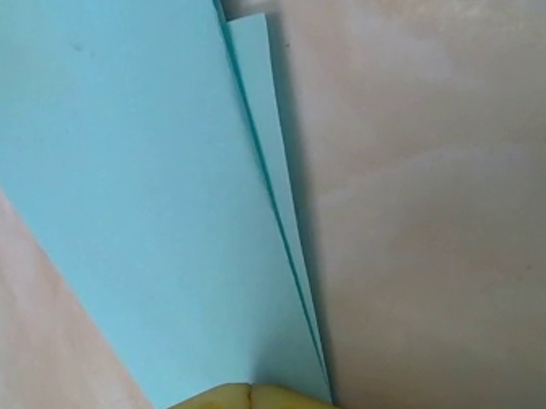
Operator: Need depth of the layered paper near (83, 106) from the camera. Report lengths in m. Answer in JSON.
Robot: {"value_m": 0.109}
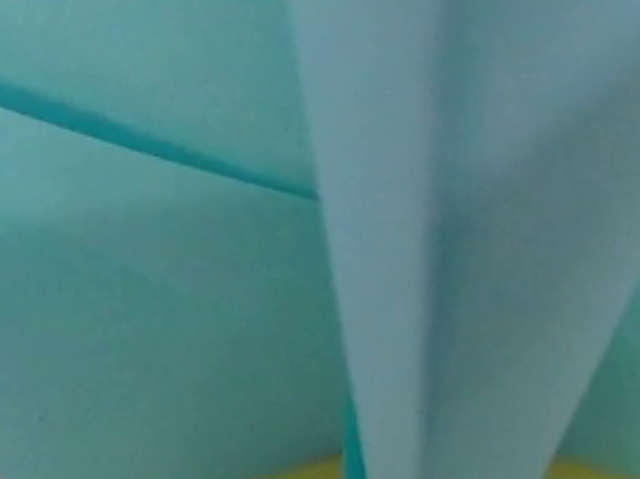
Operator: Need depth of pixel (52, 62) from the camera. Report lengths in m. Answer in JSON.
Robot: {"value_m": 0.076}
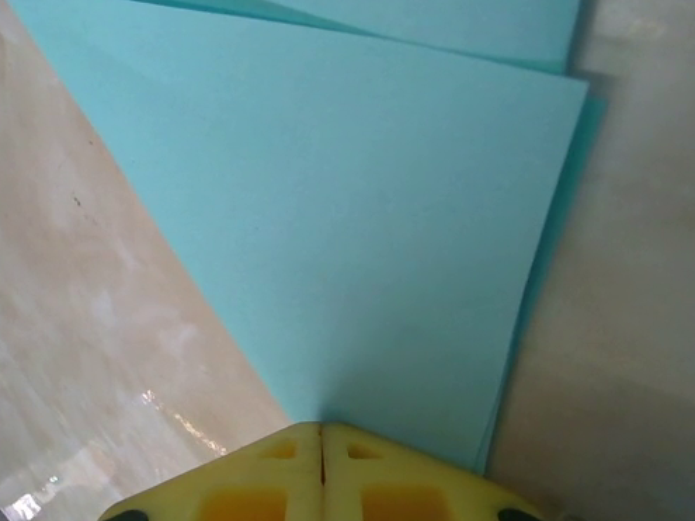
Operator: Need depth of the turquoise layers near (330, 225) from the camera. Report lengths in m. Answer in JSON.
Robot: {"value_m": 0.076}
